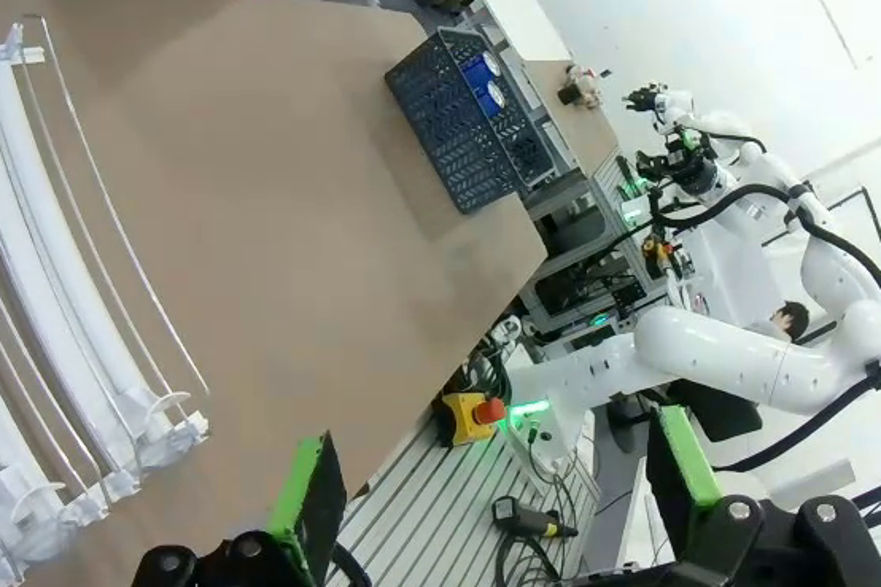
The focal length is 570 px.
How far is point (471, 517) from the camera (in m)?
0.877
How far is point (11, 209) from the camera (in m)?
0.332
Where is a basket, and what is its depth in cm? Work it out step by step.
Pixel: (485, 158)
Edge pixels: (425, 42), (509, 191)
Apparent size = √((509 − 425)² + (191 − 42)²) = 171 px
Physical size ≈ 28.2 cm
Distance from the camera = focal length × physical size ÷ apparent size = 570 × 28.2 ÷ 171 = 94.0 cm
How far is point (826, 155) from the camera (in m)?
4.008
